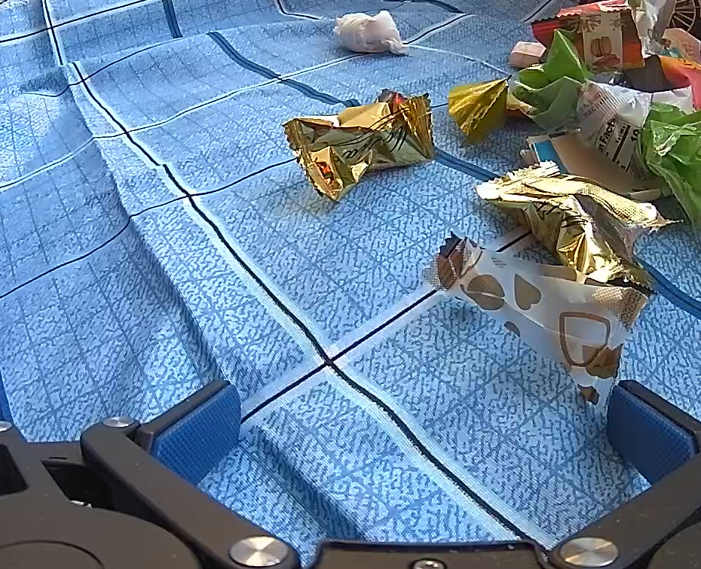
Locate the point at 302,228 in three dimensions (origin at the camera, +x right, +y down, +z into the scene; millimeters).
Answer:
(-19, -22, 218)

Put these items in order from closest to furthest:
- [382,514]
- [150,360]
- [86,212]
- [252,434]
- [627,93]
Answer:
[382,514]
[252,434]
[150,360]
[627,93]
[86,212]

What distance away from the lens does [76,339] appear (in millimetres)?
181

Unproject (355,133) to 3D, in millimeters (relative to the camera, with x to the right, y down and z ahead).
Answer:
(1, -60, 219)

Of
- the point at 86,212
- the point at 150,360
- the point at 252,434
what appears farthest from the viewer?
the point at 86,212

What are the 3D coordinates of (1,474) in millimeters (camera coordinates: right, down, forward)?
(-62, 33, 80)

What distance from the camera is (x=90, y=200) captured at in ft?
0.799

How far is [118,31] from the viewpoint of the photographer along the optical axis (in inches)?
16.56

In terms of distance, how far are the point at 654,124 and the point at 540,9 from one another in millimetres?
313

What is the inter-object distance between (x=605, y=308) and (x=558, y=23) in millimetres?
150

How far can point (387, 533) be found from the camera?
0.412 ft

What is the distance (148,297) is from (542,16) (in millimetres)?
420

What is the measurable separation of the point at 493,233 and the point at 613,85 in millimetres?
89

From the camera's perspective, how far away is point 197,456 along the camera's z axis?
119 mm

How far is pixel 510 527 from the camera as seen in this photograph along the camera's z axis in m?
0.123

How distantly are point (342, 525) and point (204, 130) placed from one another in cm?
23.2

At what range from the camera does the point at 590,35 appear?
219 mm

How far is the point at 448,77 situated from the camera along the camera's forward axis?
32.2cm

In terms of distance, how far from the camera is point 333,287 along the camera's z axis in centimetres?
19.0

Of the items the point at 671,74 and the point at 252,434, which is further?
the point at 671,74

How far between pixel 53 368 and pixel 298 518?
101 mm

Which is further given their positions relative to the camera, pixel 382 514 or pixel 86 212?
pixel 86 212

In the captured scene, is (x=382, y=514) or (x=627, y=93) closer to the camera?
(x=382, y=514)
